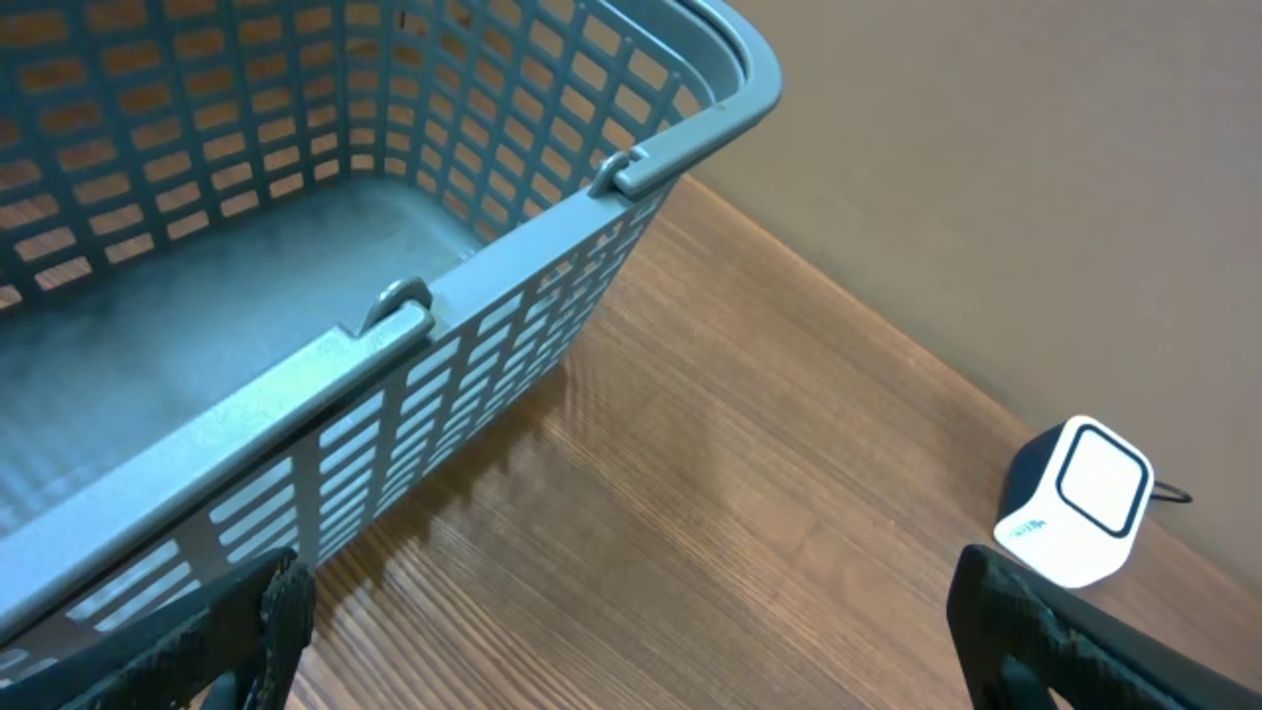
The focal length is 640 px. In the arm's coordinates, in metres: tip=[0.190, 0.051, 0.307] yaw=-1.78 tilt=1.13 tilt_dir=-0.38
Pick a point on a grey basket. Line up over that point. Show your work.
Grey basket: at (269, 342)
Going straight down, the gripper lands: below the picture
Error right in the picture: about -0.145 m
Error up in the picture: about 0.225 m
Picture right, in the arm's axes = (cos(yaw), sin(yaw)) = (cos(-1.78), sin(-1.78)) = (-0.208, -0.978)
Picture up, in the arm's axes = (-sin(yaw), cos(yaw)) = (0.978, -0.208)
Move = error right * picture right + error up * picture up = -0.145 * (-0.208, -0.978) + 0.225 * (0.978, -0.208) = (0.250, 0.095) m
Goal = tip + move = (0.190, 0.051) + (0.250, 0.095) = (0.440, 0.146) m
Length of the move = sqrt(0.250^2 + 0.095^2) = 0.267 m
Lined up before the move (within 0.02 m)? 0.267 >= 0.02, so no
